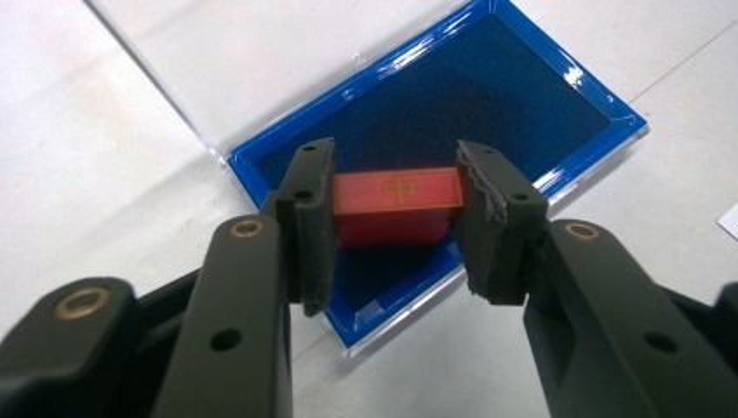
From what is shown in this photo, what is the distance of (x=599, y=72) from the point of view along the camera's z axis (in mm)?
162

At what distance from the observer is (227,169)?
15.7cm

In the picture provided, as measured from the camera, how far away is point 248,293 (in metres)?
0.061

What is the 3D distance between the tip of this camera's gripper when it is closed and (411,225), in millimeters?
12

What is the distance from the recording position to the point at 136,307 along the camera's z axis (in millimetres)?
64

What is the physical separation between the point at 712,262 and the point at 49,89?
28.6cm

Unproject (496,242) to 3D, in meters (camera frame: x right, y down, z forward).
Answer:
(0.028, 0.007, 0.084)

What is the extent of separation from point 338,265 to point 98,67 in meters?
0.156

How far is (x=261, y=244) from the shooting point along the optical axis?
0.073 m

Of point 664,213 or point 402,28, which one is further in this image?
point 402,28

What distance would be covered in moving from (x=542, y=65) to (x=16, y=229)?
0.222 m

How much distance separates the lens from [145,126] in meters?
0.167

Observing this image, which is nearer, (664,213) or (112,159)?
(664,213)

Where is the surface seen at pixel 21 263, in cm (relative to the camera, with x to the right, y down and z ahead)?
(-13.8, 2.2, 14.9)

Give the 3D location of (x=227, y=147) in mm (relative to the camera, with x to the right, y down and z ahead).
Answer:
(-61, -27, 161)

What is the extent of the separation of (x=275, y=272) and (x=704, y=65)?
198mm

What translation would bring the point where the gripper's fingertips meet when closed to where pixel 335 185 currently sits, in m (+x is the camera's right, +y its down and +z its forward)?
(-0.014, -0.002, -0.006)

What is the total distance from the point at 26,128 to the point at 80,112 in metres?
0.025

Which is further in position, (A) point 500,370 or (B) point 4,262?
(B) point 4,262

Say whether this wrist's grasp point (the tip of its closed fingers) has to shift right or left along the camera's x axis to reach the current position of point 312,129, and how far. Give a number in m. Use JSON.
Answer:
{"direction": "left", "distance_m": 0.027}

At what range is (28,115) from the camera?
0.172 m

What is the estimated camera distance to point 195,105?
169mm

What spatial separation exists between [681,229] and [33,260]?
249mm

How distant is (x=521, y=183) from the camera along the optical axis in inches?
3.44

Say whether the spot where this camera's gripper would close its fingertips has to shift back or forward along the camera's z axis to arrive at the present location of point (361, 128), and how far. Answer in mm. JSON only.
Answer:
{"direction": "forward", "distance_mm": 36}
